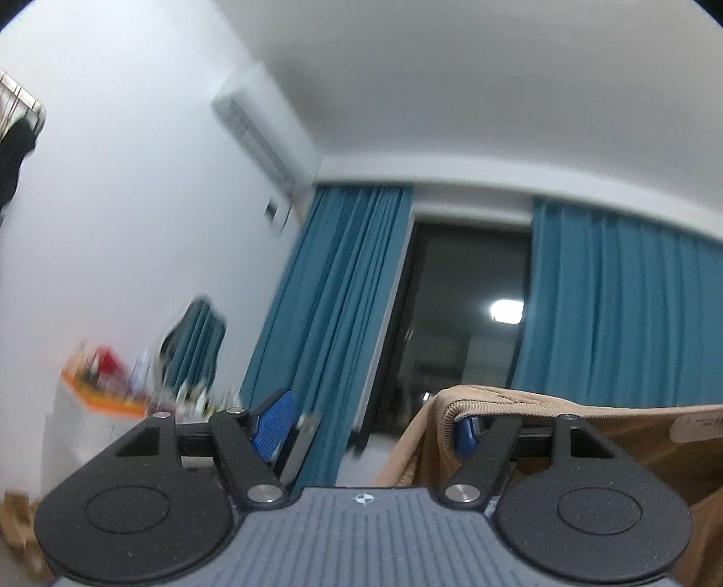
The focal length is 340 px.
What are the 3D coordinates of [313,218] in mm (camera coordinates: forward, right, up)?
(2182, -343, 638)

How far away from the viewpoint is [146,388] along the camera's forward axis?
1.198 meters

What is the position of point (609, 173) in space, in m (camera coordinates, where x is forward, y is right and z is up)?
(1.489, 1.451, 0.837)

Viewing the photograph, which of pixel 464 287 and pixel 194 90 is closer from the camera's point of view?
pixel 194 90

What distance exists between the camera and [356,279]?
1925mm

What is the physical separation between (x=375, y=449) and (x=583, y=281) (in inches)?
56.67

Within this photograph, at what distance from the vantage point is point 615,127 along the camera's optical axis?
1196 mm

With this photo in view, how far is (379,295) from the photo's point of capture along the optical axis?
1886 millimetres

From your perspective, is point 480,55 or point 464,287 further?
point 464,287

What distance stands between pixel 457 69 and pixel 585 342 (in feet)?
4.944

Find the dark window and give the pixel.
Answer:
(466, 325)

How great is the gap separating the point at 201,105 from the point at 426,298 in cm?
166.1

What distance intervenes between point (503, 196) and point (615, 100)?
957 millimetres

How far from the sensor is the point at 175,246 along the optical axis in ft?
4.362

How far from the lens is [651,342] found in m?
1.310

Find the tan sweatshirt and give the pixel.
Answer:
[648,442]

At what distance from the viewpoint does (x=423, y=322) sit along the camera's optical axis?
2004 millimetres

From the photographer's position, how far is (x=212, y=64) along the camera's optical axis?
1199 millimetres

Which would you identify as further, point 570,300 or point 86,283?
point 570,300
